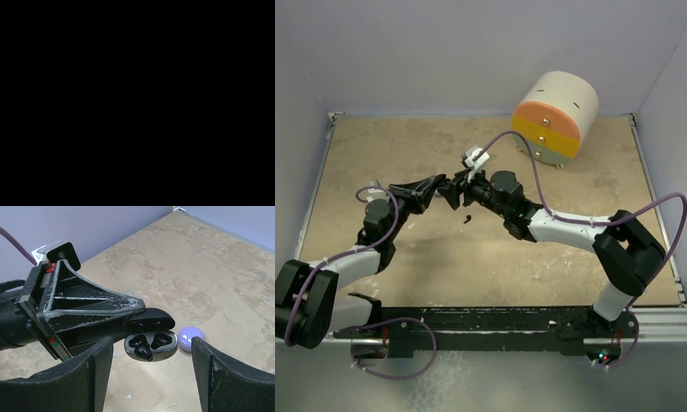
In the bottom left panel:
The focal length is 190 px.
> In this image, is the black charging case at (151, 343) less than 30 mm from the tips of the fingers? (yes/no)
yes
